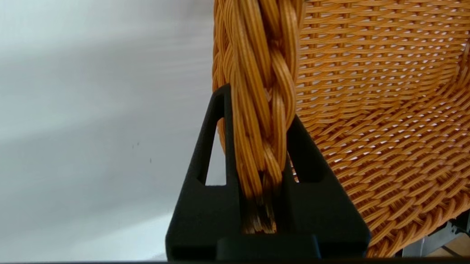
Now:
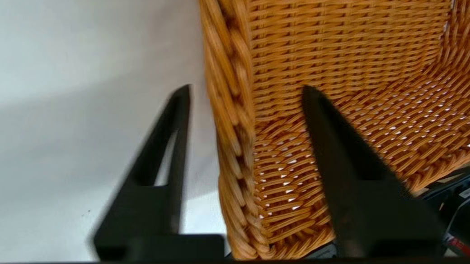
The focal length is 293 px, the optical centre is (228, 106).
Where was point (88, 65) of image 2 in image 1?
[143, 14]
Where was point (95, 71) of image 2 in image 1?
[147, 19]
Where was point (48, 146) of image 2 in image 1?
[110, 79]
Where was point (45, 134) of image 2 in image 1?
[109, 69]
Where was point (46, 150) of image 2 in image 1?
[109, 82]
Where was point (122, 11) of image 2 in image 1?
out of view
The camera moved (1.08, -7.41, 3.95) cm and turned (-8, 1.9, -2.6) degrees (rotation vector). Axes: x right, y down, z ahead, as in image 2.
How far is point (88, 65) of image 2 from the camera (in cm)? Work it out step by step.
Same point in image 1: (143, 14)
Lens distortion: small
Corrected for the turn = (143, 14) rotated by (8, -1.9, 2.6) degrees = (133, -39)
Disparity in y = -39 - 65 = -104 px
Pixels from centre = -39 - 106 = -145 px
Depth = (focal length × move down - pixels from centre × move ahead) / disparity = (293 × (-7.41) - (-145) × 3.95) / (-104) = (-2171.13 - (-572.75)) / (-104) = -1598.38 / (-104) = 15.4 cm
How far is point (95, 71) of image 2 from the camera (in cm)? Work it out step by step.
Same point in image 1: (147, 19)
Lens distortion: small
Corrected for the turn = (147, 19) rotated by (8, -1.9, 2.6) degrees = (137, -33)
Disparity in y = -33 - 71 = -104 px
Pixels from centre = -33 - 106 = -139 px
Depth = (focal length × move down - pixels from centre × move ahead) / disparity = (293 × (-7.41) - (-139) × 3.95) / (-104) = (-2171.13 - (-549.05)) / (-104) = -1622.08 / (-104) = 15.6 cm
